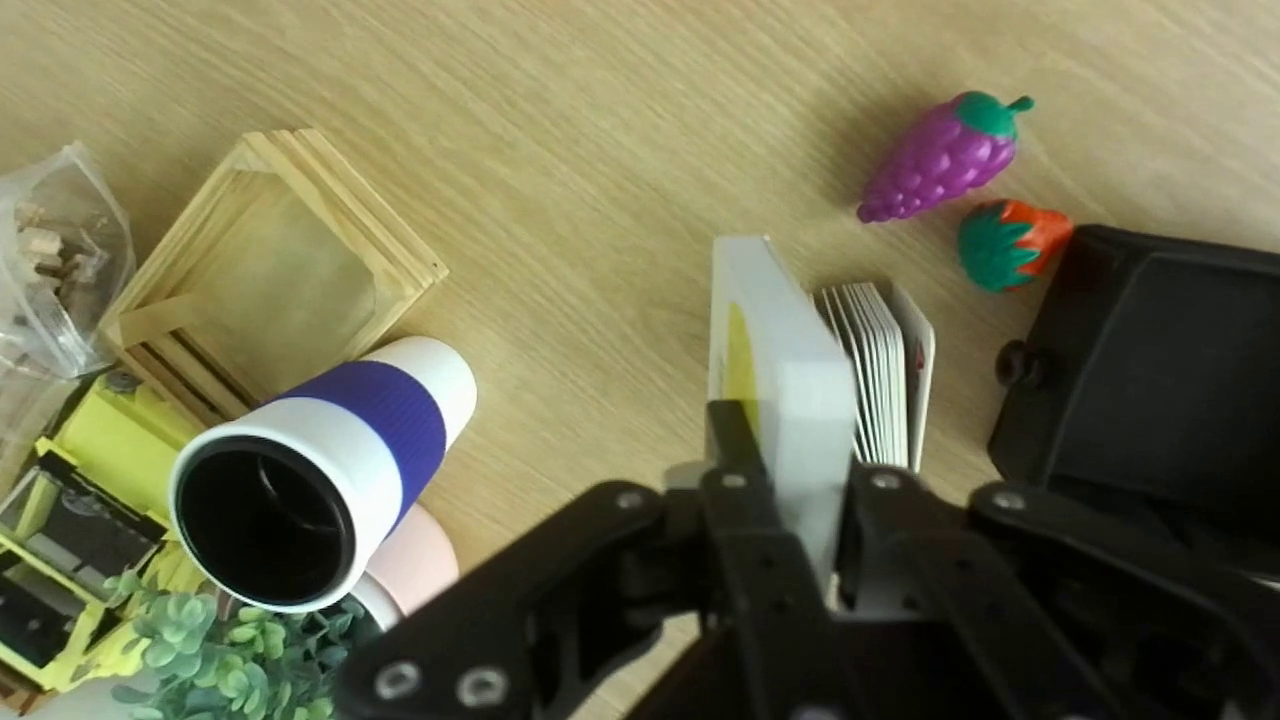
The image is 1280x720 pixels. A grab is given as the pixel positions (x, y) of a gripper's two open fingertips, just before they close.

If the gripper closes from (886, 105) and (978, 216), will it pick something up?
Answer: No

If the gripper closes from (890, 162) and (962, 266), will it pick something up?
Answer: No

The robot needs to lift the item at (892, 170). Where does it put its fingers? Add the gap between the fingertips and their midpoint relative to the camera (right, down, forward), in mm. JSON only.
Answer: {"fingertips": [[846, 171], [1023, 143]], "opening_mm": 81, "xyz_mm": [141, -100, 353]}

